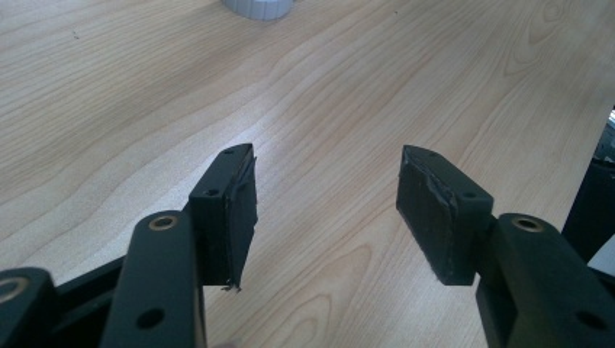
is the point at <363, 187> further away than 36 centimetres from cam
No.

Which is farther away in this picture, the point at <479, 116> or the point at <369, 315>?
The point at <479, 116>.

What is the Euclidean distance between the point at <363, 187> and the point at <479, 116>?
12.9 centimetres.

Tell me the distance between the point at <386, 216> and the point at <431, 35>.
18.2 centimetres.

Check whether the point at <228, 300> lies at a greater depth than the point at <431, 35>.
No.

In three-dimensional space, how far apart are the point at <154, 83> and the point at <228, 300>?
13.2 centimetres.

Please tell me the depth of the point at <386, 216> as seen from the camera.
19.2 centimetres.

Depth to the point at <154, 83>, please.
18.7 centimetres.

